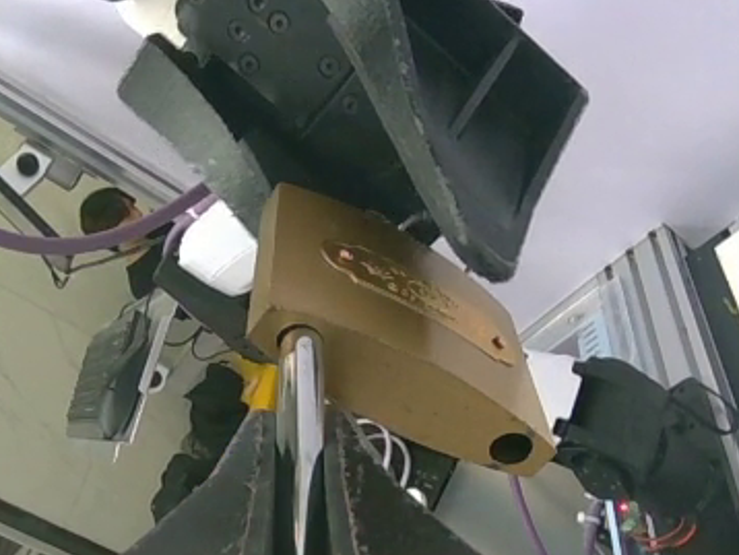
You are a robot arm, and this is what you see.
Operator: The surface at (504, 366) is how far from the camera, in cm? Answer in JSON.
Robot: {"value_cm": 15.8}
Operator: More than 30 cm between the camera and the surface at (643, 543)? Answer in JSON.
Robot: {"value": true}
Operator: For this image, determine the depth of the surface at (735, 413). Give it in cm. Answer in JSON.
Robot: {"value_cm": 64.8}
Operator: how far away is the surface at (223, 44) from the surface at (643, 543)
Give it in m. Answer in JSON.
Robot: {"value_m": 0.562}
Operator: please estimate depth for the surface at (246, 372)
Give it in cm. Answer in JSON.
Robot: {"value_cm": 315.3}
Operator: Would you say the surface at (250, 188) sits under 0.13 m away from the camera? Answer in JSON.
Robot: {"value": false}
